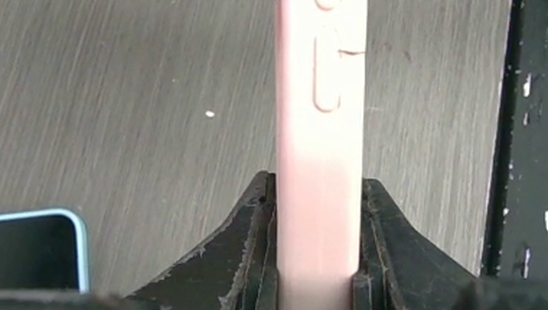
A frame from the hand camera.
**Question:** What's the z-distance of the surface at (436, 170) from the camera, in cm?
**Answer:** About 40.8 cm

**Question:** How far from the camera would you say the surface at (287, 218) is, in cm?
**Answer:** About 8.8 cm

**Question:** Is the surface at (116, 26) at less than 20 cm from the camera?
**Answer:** No

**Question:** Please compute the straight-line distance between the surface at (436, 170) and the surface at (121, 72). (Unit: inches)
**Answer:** About 8.5 in

